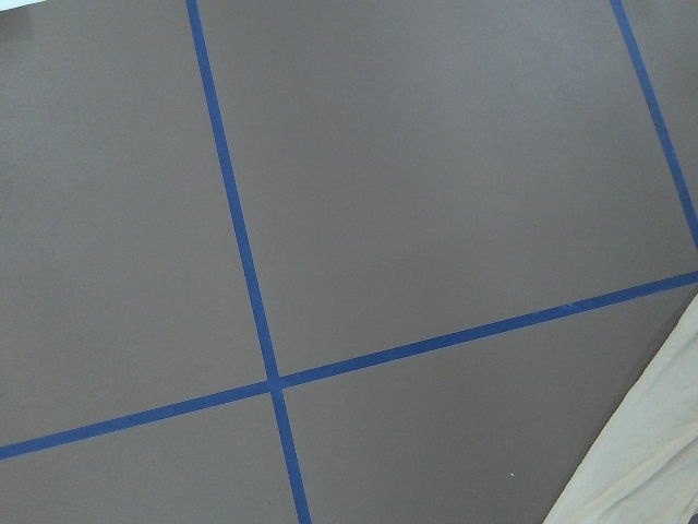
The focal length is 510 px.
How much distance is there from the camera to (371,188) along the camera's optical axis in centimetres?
45.8

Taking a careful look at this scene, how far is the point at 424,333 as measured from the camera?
442 mm

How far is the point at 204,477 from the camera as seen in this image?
42.1 cm

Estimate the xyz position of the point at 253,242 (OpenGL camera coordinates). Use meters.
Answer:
(-0.085, 0.020, -0.449)

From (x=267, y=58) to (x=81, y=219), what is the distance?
0.223 metres

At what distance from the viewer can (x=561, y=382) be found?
439 millimetres

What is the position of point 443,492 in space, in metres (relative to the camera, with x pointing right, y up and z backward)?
(0.078, -0.191, -0.424)

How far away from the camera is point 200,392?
0.431 m

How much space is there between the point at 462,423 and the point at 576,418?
0.098 metres

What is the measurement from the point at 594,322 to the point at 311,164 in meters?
0.288

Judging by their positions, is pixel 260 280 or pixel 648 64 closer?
pixel 260 280

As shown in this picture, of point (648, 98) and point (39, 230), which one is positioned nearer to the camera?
point (39, 230)

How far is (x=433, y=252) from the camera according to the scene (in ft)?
1.481

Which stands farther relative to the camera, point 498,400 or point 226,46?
point 226,46

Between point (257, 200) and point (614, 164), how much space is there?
328 mm

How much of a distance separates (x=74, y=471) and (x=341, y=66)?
42.3 cm

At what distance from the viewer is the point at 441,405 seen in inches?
17.08

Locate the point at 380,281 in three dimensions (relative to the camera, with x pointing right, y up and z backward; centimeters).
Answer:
(2.7, -1.4, -44.7)

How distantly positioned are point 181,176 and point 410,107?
0.218 metres

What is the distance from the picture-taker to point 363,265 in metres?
0.449

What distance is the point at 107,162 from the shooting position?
0.456m
